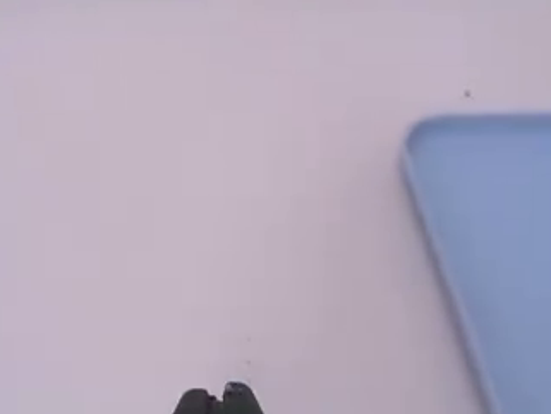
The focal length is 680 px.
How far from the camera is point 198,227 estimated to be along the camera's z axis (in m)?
0.329

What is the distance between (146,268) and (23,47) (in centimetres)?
21.8

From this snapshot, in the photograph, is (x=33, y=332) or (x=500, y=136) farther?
(x=500, y=136)

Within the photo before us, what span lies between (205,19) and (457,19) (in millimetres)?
180

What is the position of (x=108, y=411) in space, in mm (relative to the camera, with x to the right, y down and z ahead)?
(-64, 79, 258)

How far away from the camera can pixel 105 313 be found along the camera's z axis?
11.41 inches

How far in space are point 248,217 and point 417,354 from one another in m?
0.104

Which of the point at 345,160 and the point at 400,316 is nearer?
the point at 400,316

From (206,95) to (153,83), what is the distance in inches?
1.42

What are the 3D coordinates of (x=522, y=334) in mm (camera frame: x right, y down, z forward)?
(101, 52, 289)

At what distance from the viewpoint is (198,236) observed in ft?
1.067

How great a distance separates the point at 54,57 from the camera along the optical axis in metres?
0.431

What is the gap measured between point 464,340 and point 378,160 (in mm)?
116

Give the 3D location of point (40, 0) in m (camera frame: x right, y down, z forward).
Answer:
(-0.177, -0.155, 0.487)

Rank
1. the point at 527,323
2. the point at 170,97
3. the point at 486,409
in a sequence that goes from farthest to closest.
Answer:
the point at 170,97, the point at 527,323, the point at 486,409

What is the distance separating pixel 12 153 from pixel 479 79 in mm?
286

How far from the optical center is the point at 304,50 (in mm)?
450

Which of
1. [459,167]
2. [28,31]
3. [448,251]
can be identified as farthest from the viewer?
[28,31]

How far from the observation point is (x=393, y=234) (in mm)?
332

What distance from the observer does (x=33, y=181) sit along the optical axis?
0.346 metres

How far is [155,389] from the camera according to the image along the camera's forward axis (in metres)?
0.266

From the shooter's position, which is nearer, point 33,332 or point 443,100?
point 33,332

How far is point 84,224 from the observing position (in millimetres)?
327
